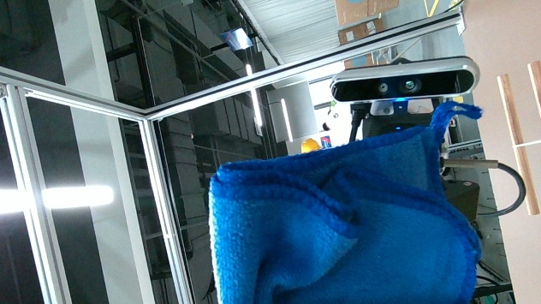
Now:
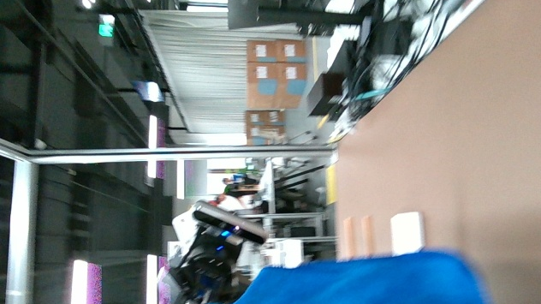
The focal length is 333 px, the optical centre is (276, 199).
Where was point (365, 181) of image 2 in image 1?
[519, 32]
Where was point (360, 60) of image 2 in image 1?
out of view
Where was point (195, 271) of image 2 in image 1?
moved
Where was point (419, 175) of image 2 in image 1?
out of view
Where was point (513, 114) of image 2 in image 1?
out of view
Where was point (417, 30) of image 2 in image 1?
out of view
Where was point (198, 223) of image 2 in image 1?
moved
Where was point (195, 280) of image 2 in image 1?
moved
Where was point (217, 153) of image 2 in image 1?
[316, 62]
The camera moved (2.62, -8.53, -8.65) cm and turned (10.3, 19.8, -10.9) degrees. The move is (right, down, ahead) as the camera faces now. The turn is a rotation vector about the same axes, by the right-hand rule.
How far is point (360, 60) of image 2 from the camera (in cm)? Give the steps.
In image 1: out of view, so can't triangulate
Depth by eye ≈ 102.5 cm
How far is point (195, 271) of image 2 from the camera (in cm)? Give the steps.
In image 1: it moved, so can't triangulate
Depth by eye ≈ 42.2 cm
